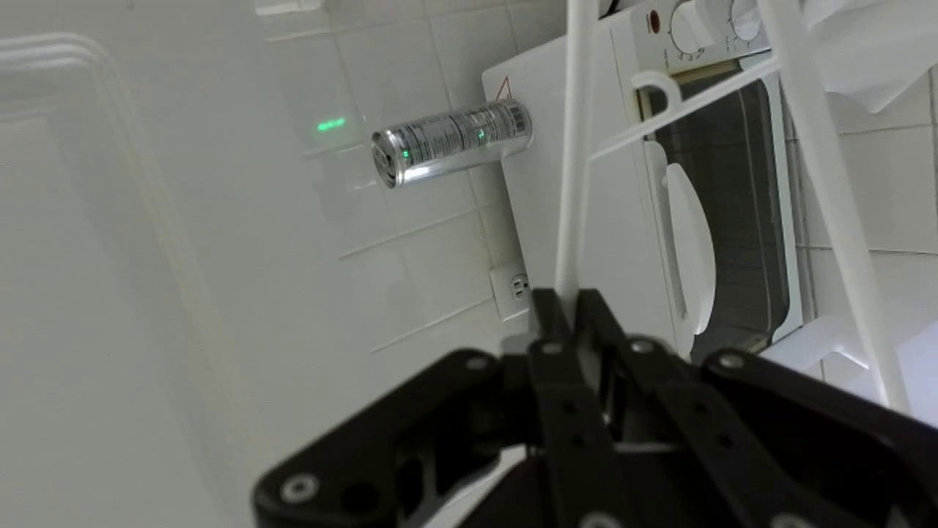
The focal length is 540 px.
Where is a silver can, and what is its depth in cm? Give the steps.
Location: (457, 140)
Edge pixels: (375, 162), (530, 120)
Size in the image = sqrt((530 - 375)^2 + (162 - 120)^2) = 161 px
Physical size ≈ 16.2 cm
Depth = focal length * physical size / size in the image = 540 * 16.2 / 161 = 54.3 cm
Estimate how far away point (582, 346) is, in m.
0.15
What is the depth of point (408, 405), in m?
0.10
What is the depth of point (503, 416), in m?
0.12
